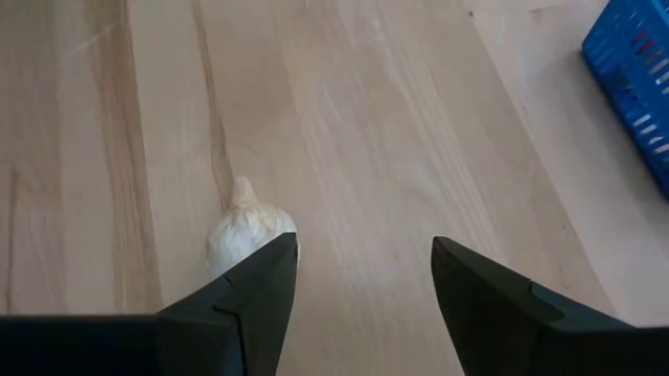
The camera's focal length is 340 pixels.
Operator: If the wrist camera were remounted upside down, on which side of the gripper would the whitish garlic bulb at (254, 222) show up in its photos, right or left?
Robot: right
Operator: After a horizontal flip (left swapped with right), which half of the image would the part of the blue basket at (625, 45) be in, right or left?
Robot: left
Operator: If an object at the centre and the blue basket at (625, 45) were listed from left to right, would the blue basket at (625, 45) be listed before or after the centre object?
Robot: after
